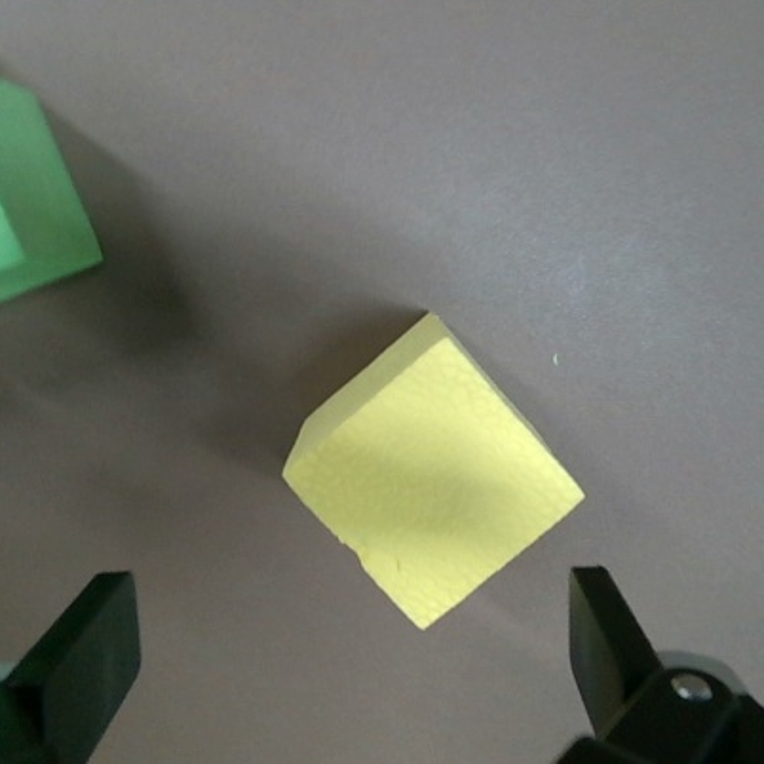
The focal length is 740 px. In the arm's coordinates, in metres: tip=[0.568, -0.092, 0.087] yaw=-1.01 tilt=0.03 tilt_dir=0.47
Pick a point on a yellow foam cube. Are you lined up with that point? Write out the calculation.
Yellow foam cube: at (419, 464)
Going straight down, the gripper lands at: (360, 532)
Error right in the image ≈ 0.015 m
Error up in the image ≈ 0.018 m
Image right, in the arm's axes = (cos(yaw), sin(yaw)) = (cos(-1.01), sin(-1.01)) = (0.532, -0.847)
Image up, in the arm's axes = (-sin(yaw), cos(yaw)) = (0.847, 0.532)
Move = error right × image right + error up × image up = 0.015 × (0.532, -0.847) + 0.018 × (0.847, 0.532) = (0.023, -0.003) m
Goal = tip + move = (0.568, -0.092) + (0.023, -0.003) = (0.591, -0.095) m
Length of the move = √(0.023² + (-0.003)²) = 0.023 m
Lined up (within 0.02 m)? 0.023 ≥ 0.02, so no
